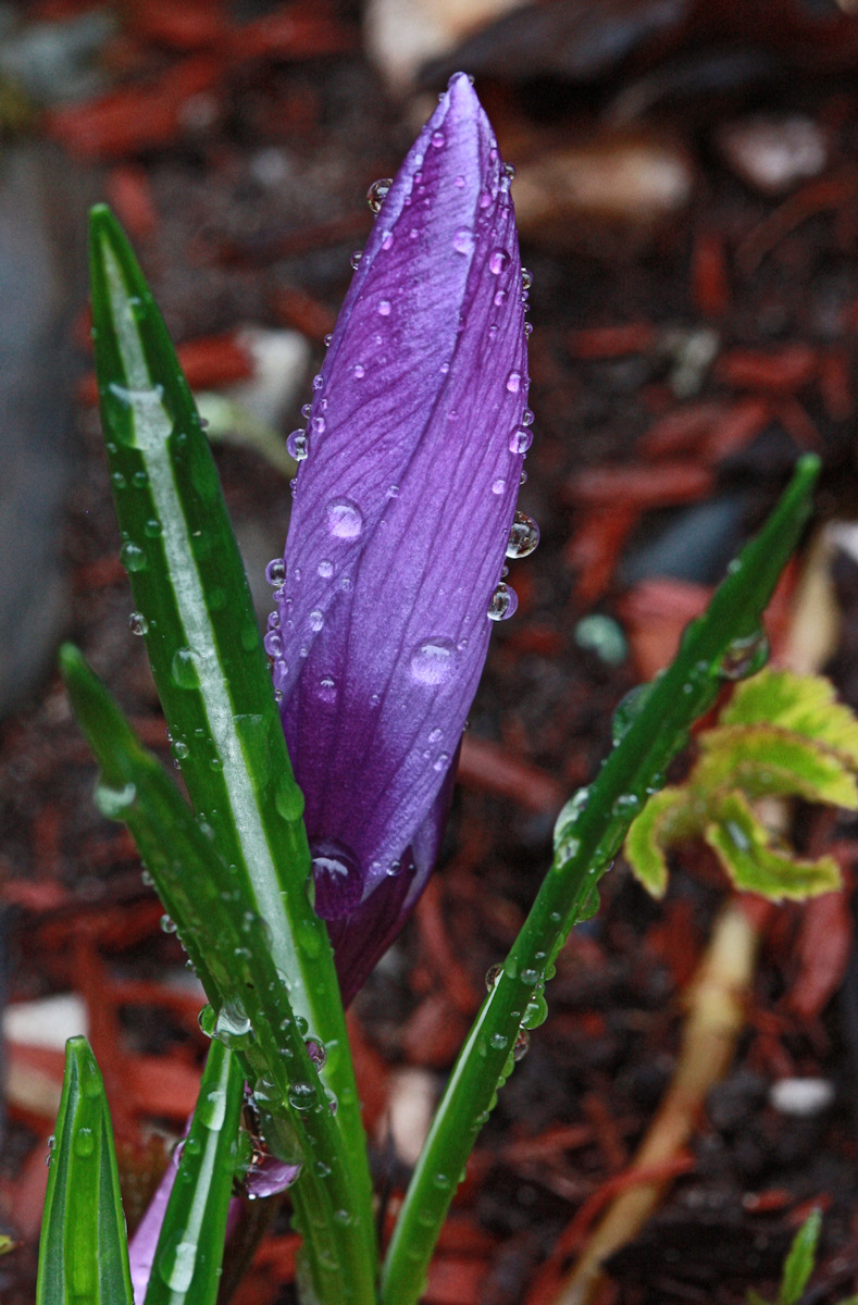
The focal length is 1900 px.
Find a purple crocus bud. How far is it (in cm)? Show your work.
Location: (403, 530)
Opposite edges: (345, 993), (462, 79)
Size in the image = √((462 - 345)² + (993 - 79)²) = 921 px
Physical size ≈ 4.3 cm
Distance = focal length · physical size / size in the image = 1900 · 4.3 / 921 = 8.9 cm
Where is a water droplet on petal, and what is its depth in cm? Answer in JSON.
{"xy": [335, 879], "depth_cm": 9.4}
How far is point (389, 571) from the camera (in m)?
0.09
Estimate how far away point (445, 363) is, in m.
0.09
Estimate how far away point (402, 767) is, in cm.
9.2
